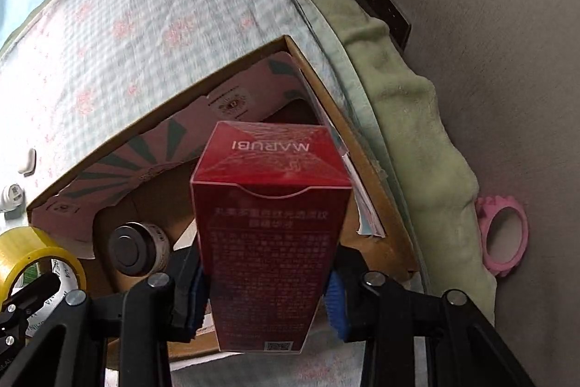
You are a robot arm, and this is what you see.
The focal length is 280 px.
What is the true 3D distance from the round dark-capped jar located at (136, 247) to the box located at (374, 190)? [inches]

About 8.3 inches apart.

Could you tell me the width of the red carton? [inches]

Around 1.5 inches across.

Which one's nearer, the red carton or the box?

That would be the red carton.

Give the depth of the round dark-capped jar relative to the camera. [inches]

About 9.3 inches from the camera.

